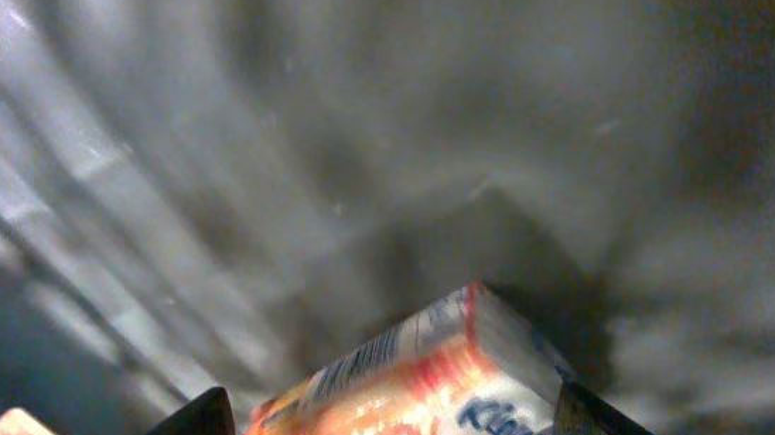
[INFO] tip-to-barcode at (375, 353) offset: left: 0 centimeters, then up: 1 centimeter, then forward: 0 centimeters
